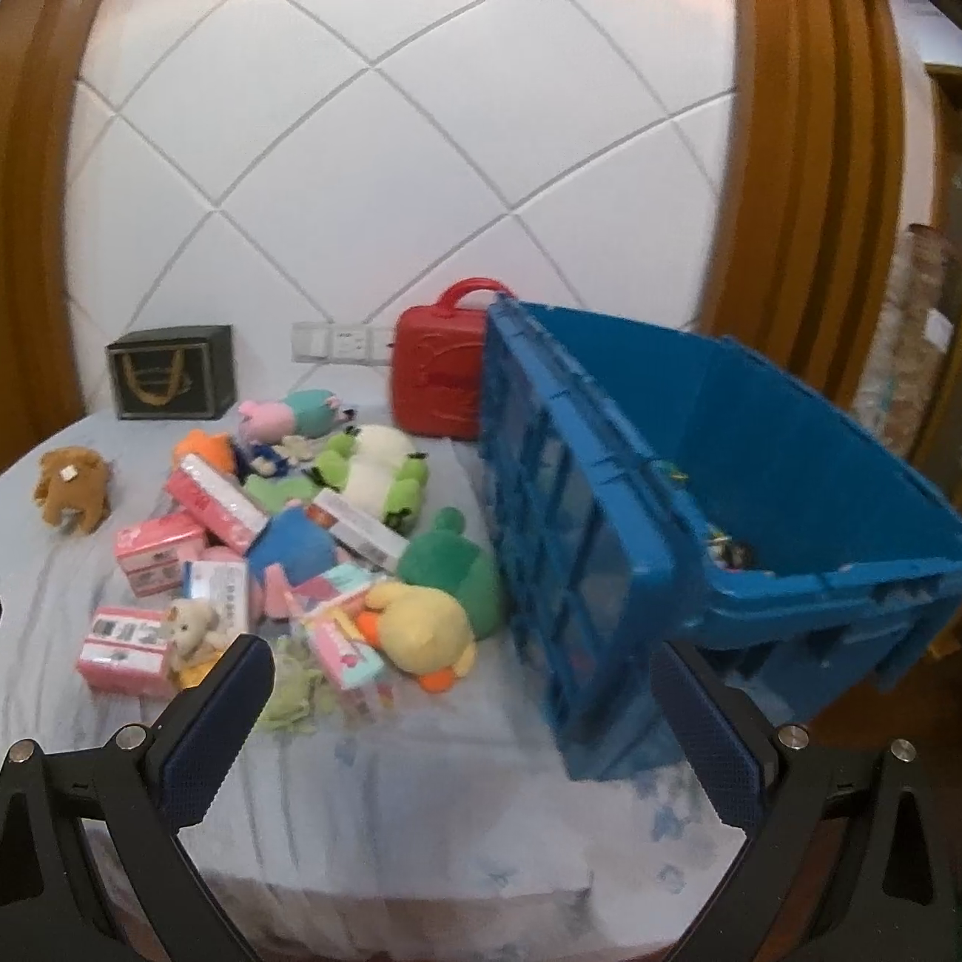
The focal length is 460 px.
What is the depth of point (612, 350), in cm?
64.2
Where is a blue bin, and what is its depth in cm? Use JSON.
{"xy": [564, 399], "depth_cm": 28.1}
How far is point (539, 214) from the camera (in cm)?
73.6
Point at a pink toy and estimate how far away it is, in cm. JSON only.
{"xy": [152, 549], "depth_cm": 40.9}
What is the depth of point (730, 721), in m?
0.066
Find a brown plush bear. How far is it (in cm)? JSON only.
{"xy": [74, 476], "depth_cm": 45.9}
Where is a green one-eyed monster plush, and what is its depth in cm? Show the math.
Location: (440, 559)
Opposite edges: (417, 535), (502, 601)
Size in the image = √((502 - 417)² + (601 - 535)²) = 108 px
Actual size ≈ 10.7 cm
Distance = focal length × actual size / size in the image = 460 × 10.7 / 108 = 45.6 cm
